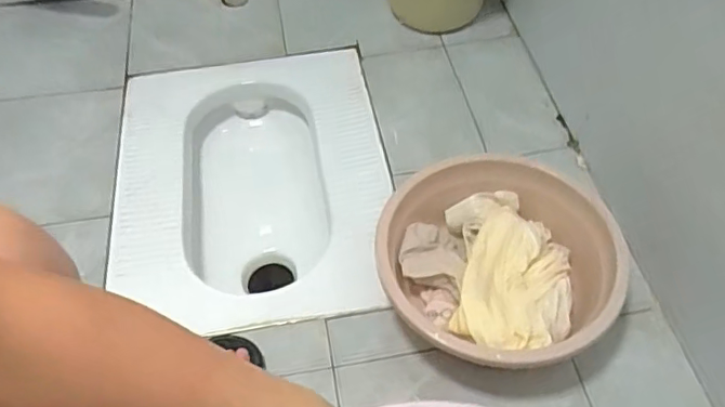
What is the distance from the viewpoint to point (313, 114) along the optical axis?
1117mm

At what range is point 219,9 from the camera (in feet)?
4.261

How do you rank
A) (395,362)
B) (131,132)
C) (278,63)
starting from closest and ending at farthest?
(395,362) → (131,132) → (278,63)

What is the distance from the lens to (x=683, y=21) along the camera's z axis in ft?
3.502

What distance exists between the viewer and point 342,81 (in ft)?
3.803

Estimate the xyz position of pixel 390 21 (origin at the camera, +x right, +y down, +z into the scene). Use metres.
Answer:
(0.055, -0.364, 1.213)

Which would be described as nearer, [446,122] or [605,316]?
[605,316]

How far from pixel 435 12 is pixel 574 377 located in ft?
2.443

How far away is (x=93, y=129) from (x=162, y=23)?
32.0cm

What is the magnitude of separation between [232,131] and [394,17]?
0.394 m

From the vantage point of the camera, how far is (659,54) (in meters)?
1.158

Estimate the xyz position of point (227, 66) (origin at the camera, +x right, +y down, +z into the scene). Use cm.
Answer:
(-26.2, -26.7, 118.3)

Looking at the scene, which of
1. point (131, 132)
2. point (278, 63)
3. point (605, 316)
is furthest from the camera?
point (278, 63)

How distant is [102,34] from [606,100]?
1032 mm

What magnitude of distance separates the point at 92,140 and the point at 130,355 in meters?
0.861

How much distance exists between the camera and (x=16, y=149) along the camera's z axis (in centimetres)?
106.8

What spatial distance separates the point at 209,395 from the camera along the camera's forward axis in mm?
315

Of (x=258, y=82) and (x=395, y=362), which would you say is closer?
(x=395, y=362)

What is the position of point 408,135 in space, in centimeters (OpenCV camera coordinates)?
(8.5, -12.5, 112.2)

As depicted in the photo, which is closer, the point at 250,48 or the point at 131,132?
the point at 131,132

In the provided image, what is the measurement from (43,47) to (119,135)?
0.337 meters

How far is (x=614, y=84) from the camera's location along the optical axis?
121.5 cm

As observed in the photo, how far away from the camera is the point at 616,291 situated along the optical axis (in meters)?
0.698
